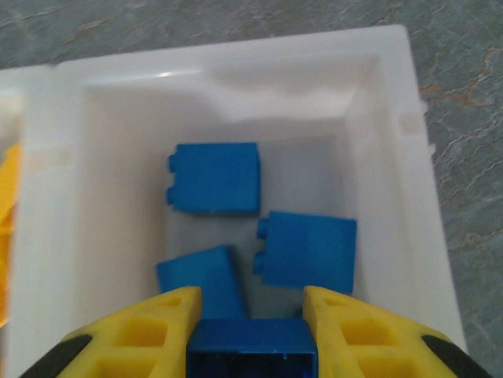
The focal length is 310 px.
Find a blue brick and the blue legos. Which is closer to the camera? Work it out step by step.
Blue brick: at (251, 354), depth: about 7.0 cm
Blue legos: at (214, 176), depth: about 14.1 cm
Depths: 7.0 < 14.1
Closer to the camera: blue brick
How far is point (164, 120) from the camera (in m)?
0.133
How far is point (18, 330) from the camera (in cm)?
9.0
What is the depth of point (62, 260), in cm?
9.2
